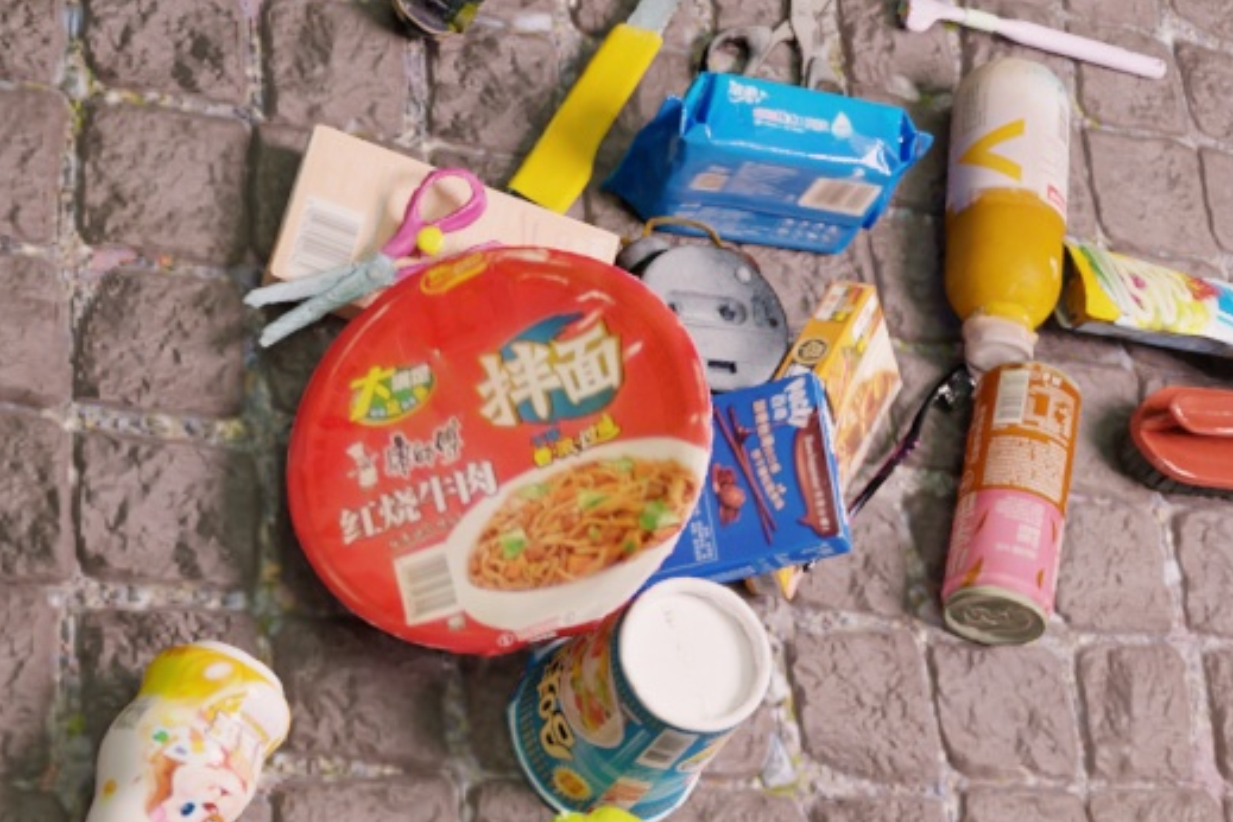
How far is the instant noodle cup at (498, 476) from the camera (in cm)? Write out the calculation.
Edge pixels: (287, 450), (709, 450)
True span across the line of sight ≈ 19.0 cm
Span in pixels = 709 - 287 = 422 px
Focal length ≈ 2180 px
Depth = focal length * true span / span in pixels = 2180 * 19.0 / 422 = 98.2 cm
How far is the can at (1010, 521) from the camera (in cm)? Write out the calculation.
Edge pixels: (1032, 362), (991, 645)
True span across the line of sight ≈ 15.1 cm
Span in pixels = sqrt((1032 - 991)^2 + (645 - 362)^2) = 286 px
Depth = focal length * true span / span in pixels = 2180 * 15.1 / 286 = 115.1 cm
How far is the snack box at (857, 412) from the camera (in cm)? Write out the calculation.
Edge pixels: (863, 282), (782, 597)
True span across the line of sight ≈ 16.3 cm
Span in pixels = sqrt((863 - 782)^2 + (597 - 282)^2) = 325 px
Depth = focal length * true span / span in pixels = 2180 * 16.3 / 325 = 109.3 cm
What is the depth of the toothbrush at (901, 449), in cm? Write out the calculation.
Edge pixels: (973, 375), (846, 510)
True span across the line of sight ≈ 9.6 cm
Span in pixels = sqrt((973 - 846)^2 + (510 - 375)^2) = 185 px
Depth = focal length * true span / span in pixels = 2180 * 9.6 / 185 = 113.1 cm
